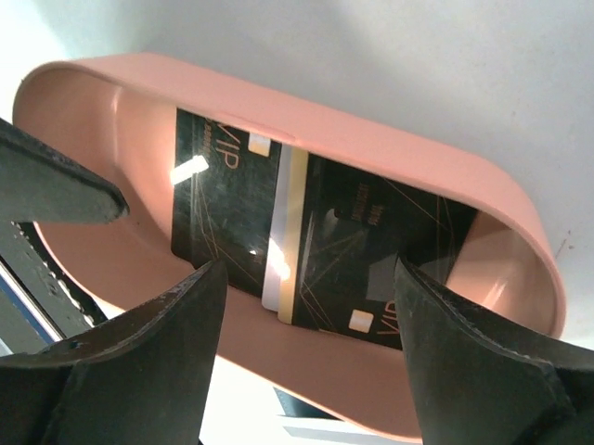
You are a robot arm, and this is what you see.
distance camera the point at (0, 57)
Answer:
About 19.4 cm from the camera.
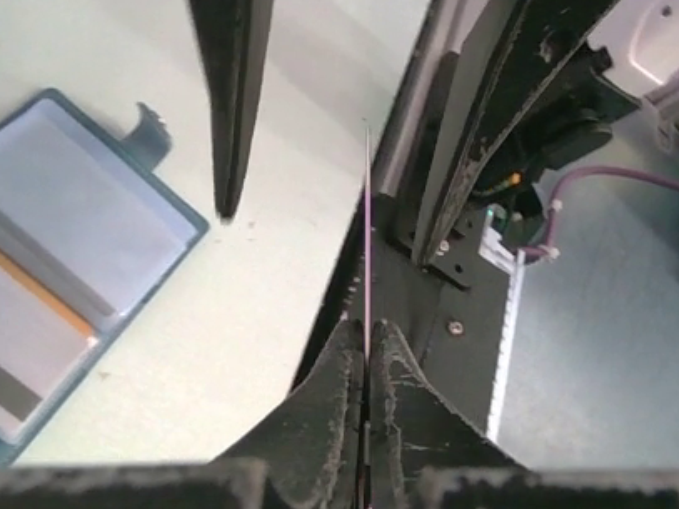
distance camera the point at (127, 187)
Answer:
About 35.2 cm from the camera.
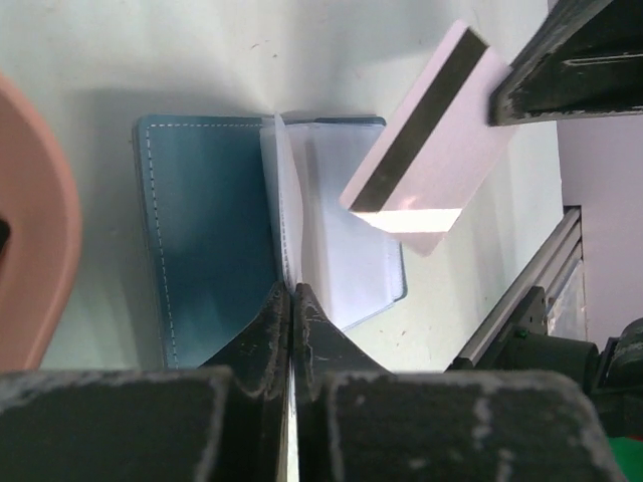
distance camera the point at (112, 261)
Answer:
About 13.5 cm from the camera.
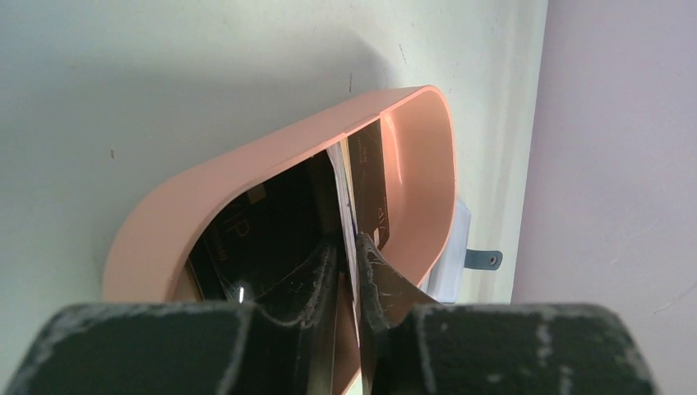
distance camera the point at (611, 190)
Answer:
About 68.5 cm from the camera.
